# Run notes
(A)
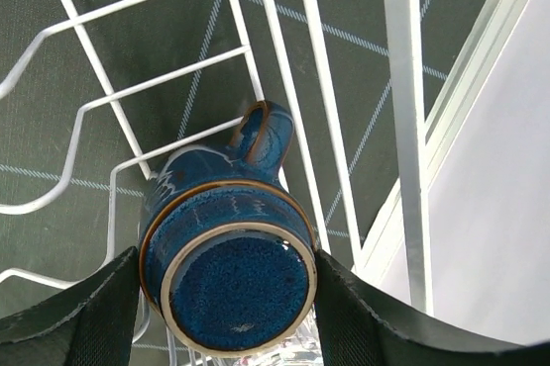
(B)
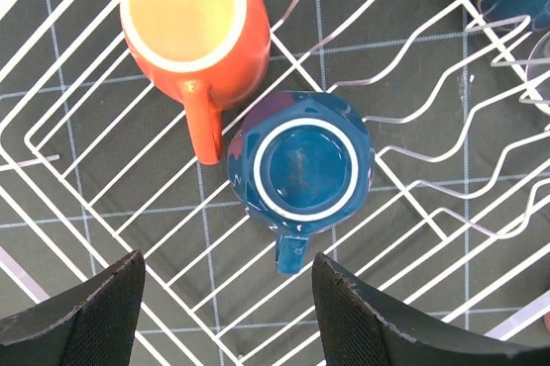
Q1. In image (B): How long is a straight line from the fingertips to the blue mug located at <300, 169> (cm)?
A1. 5.8 cm

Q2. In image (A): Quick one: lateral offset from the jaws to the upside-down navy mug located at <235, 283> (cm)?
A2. 0.3 cm to the right

